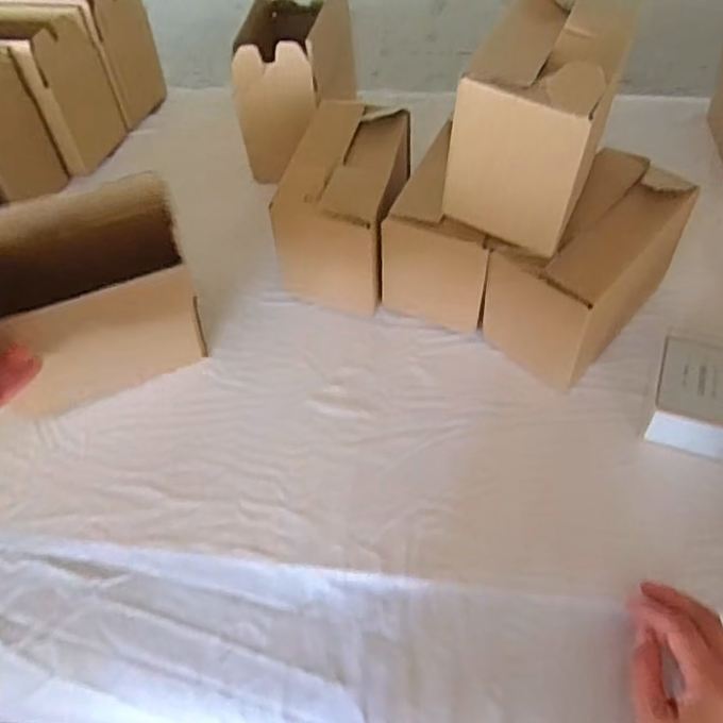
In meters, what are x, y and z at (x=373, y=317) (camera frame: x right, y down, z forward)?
(0.012, -0.044, 0.645)

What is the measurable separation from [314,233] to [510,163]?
0.644ft

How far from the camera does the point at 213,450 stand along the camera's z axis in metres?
0.565

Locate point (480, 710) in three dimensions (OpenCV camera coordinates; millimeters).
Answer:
(80, 236, 435)

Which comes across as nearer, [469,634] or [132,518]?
[469,634]

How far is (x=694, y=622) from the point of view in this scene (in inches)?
16.29

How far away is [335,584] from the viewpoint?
493mm

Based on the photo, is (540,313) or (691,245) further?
(691,245)

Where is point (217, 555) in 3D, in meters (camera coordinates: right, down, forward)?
(-0.114, 0.154, 0.511)

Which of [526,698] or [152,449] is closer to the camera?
[526,698]

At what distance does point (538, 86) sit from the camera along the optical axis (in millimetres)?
434

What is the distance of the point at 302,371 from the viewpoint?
0.612 m

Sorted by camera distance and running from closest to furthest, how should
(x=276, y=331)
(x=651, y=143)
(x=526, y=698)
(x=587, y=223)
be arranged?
(x=526, y=698)
(x=587, y=223)
(x=276, y=331)
(x=651, y=143)

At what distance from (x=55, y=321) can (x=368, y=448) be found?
0.870 ft

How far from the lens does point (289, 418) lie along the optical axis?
0.579 metres

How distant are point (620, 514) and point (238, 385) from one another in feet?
1.139

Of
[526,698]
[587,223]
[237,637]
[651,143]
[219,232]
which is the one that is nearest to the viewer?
[526,698]

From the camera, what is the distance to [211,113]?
95.8 cm

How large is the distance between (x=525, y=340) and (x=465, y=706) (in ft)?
0.987

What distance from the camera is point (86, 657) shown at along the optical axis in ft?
1.580

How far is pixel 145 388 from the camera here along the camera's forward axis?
614 mm

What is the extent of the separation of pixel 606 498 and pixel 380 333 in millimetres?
254

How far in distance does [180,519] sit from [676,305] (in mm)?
515
